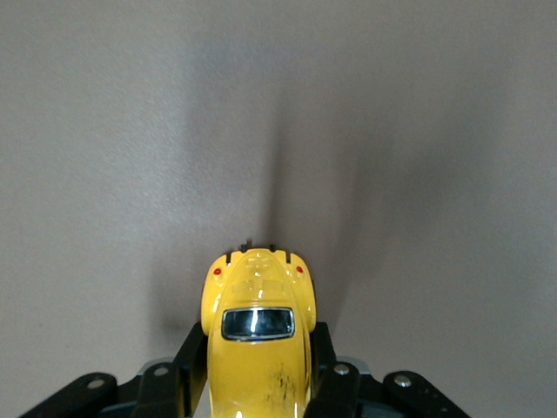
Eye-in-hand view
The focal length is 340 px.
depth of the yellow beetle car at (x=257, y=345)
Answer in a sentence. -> It's roughly 4.7 inches from the lens.
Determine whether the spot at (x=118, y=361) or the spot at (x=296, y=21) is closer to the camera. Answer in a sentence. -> The spot at (x=296, y=21) is nearer the lens.
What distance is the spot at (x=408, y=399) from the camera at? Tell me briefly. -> About 3.9 inches.
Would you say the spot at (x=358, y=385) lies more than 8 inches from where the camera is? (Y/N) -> N.
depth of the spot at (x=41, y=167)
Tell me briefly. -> Roughly 5.2 inches from the viewpoint.
